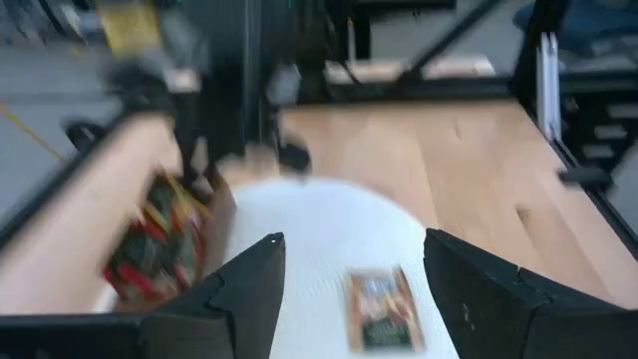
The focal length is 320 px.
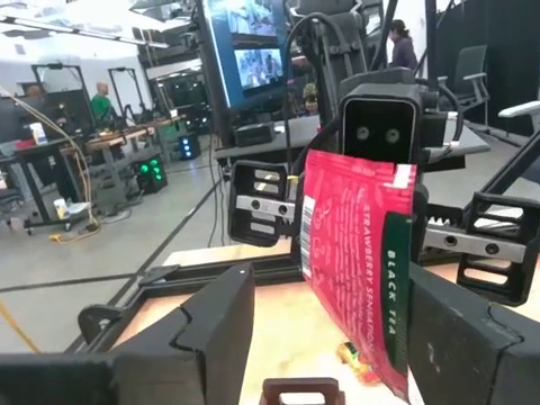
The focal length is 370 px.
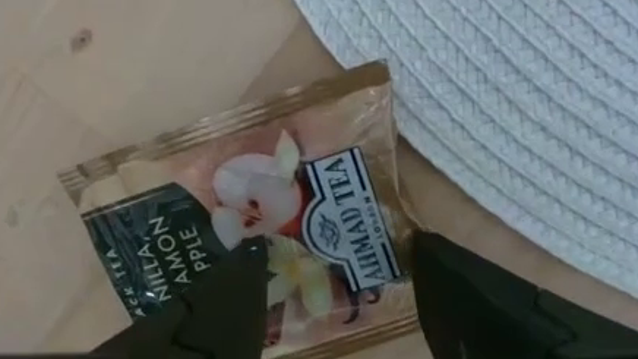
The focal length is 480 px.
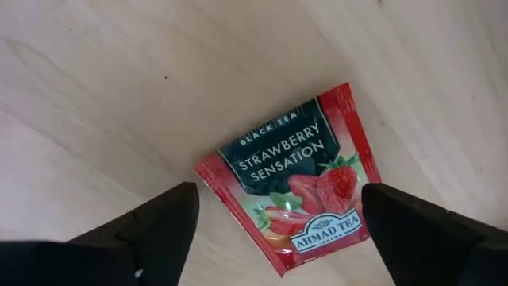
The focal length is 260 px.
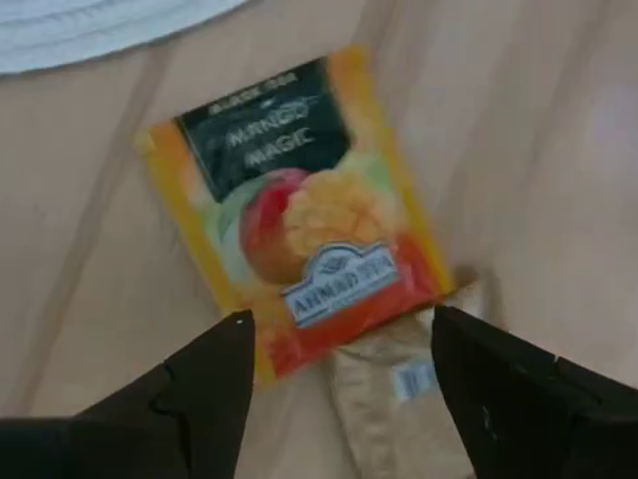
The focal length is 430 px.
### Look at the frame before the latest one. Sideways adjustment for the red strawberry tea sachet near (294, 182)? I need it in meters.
Right by 0.006 m

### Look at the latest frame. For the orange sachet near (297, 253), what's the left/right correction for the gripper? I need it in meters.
Left by 0.011 m

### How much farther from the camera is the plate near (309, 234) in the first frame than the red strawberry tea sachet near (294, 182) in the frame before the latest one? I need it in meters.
0.269 m

